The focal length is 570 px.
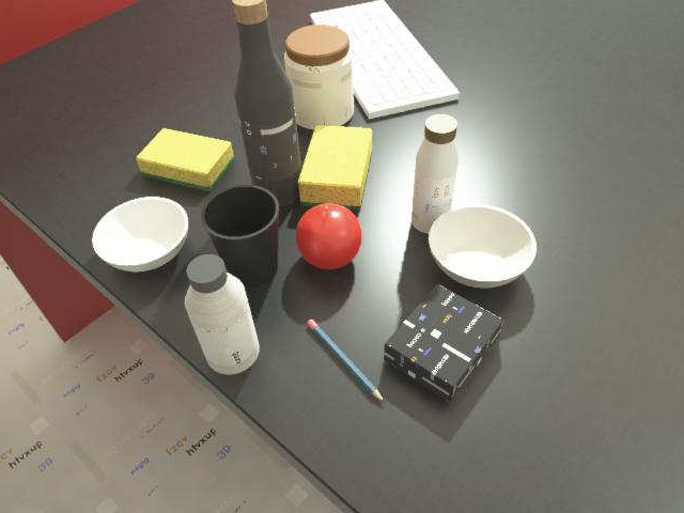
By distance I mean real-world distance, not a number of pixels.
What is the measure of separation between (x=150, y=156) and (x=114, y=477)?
2.347 feet

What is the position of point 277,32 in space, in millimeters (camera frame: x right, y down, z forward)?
(-107, -371, 947)

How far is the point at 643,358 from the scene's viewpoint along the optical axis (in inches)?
20.49

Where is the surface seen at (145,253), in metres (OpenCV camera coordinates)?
(-0.215, -0.003, 0.620)

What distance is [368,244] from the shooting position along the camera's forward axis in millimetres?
624

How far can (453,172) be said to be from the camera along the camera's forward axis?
0.574m

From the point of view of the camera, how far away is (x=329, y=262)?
56.9cm

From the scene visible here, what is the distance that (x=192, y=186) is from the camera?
692 millimetres

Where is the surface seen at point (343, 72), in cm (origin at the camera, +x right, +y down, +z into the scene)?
(0.2, -22.7, 70.6)

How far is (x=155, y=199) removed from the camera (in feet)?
2.076

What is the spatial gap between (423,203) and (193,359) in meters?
0.280

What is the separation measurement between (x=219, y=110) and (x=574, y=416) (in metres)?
0.592

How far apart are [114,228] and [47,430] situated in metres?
0.758

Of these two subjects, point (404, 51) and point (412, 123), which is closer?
point (412, 123)

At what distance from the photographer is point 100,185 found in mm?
705

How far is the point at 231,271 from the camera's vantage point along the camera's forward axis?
57.4cm

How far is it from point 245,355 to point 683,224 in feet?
1.580

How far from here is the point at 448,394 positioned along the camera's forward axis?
1.607 ft

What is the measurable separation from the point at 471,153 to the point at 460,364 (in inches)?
12.75
